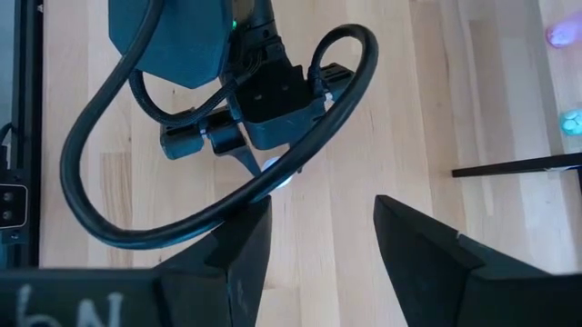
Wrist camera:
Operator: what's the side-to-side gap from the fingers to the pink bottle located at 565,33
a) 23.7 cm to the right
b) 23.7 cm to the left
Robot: a)
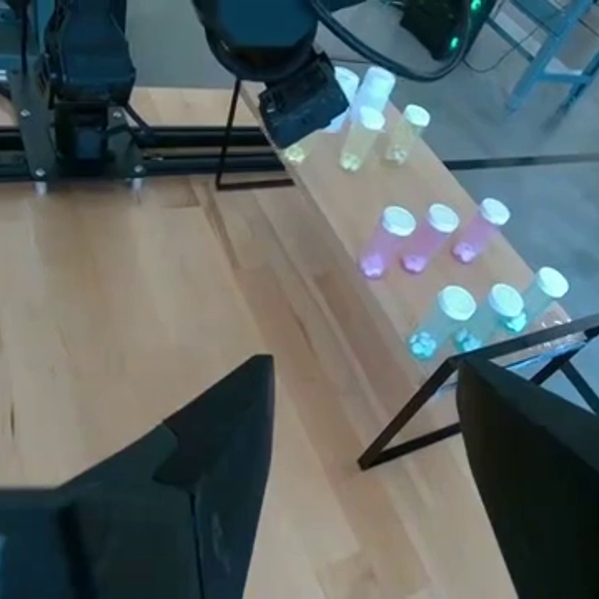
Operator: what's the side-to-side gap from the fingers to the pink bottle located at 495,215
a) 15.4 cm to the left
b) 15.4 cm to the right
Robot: b)
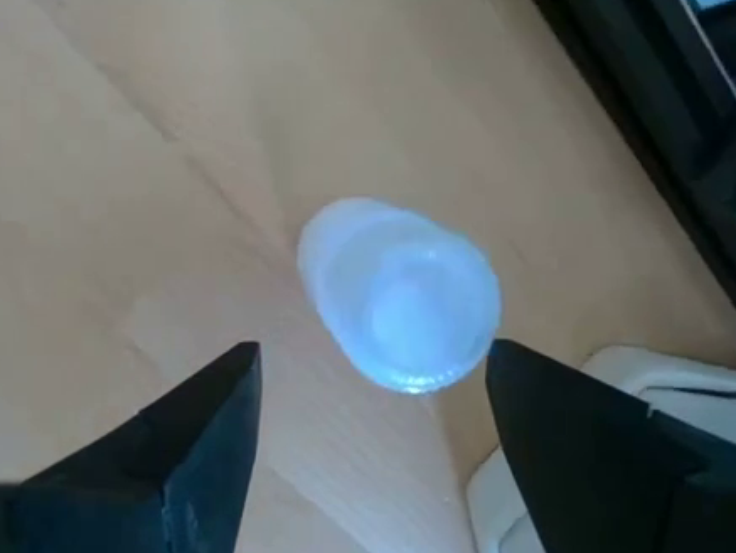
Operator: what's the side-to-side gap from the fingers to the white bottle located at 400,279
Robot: 0.4 cm to the right
